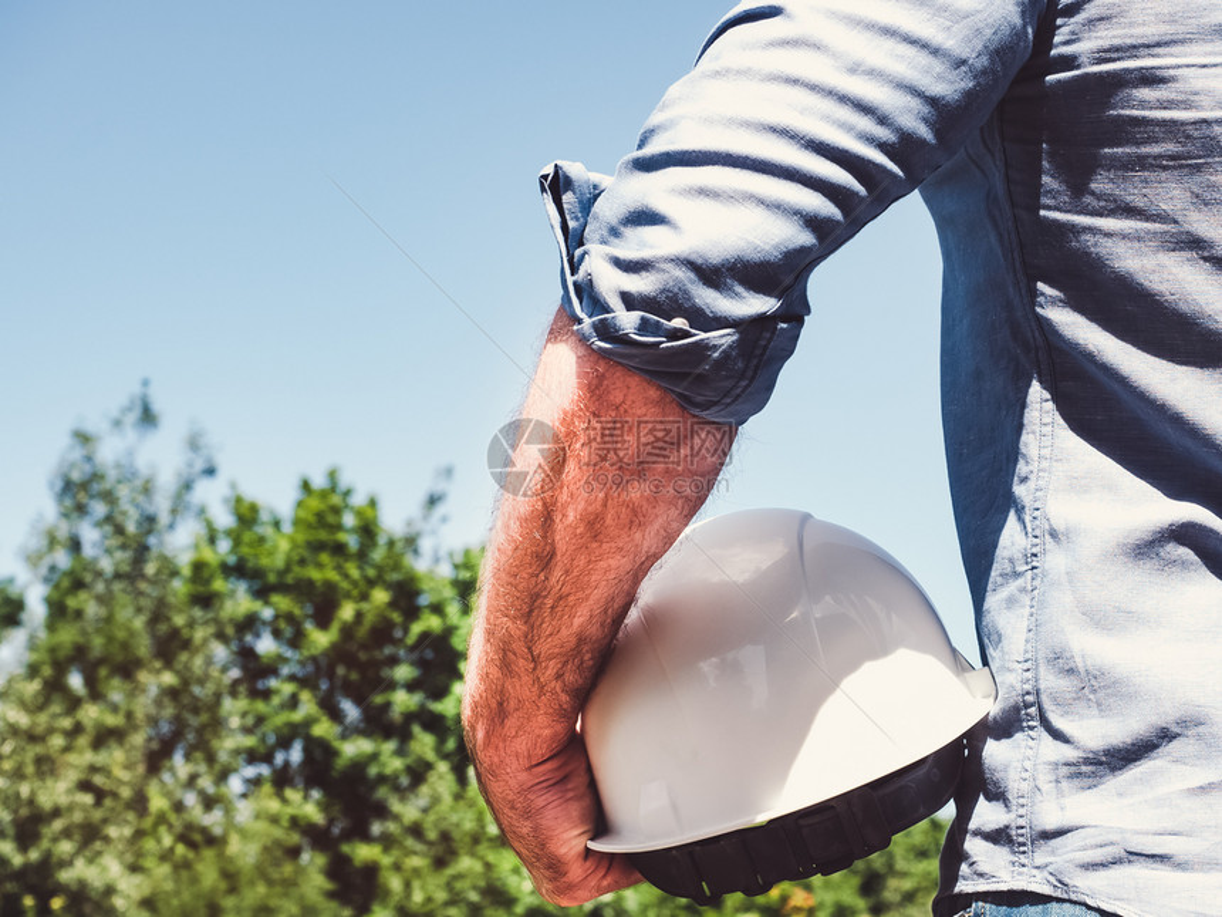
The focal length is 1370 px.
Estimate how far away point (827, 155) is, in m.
0.641
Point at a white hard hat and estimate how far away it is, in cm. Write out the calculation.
Pixel: (775, 708)
Edge pixels: (604, 850), (917, 586)
Apparent size = √((917 − 604)² + (850 − 586)²) = 409 px
Physical size ≈ 25.0 cm
Distance = focal length × physical size ÷ apparent size = 1370 × 25.0 ÷ 409 = 83.7 cm
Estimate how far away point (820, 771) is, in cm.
79.6
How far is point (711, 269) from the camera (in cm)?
64.7
